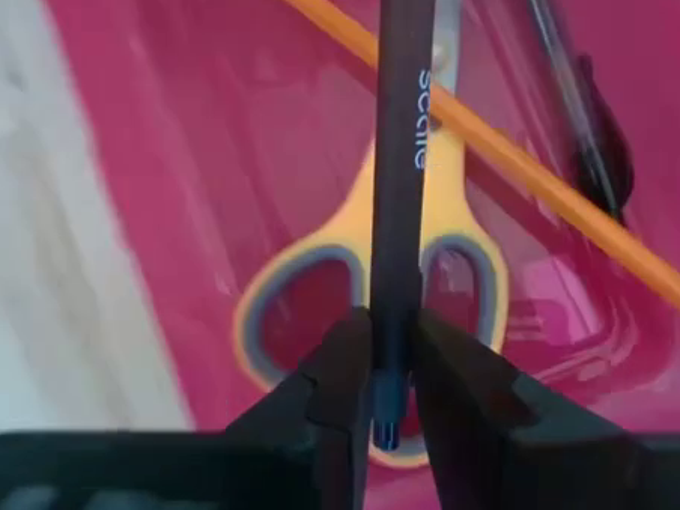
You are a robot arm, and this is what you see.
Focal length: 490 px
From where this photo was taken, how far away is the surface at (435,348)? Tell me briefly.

Roughly 8cm.

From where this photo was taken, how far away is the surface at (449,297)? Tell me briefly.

Roughly 14cm.

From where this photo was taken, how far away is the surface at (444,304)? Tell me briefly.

Roughly 14cm.

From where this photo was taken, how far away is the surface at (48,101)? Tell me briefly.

Roughly 16cm.

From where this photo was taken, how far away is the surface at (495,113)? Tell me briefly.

Roughly 15cm.

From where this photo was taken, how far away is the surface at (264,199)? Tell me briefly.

Roughly 16cm.

